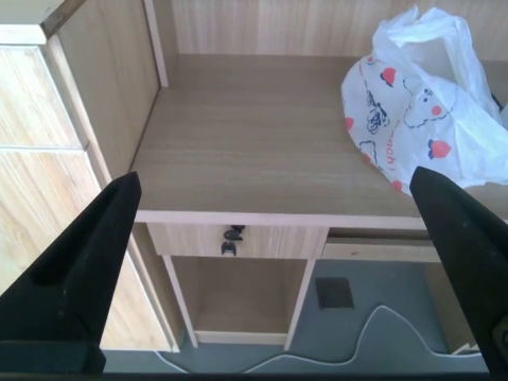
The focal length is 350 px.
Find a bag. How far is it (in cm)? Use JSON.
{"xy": [427, 101], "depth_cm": 42.5}
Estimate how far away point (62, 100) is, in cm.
36.0
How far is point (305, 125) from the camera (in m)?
0.606
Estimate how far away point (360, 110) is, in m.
0.553
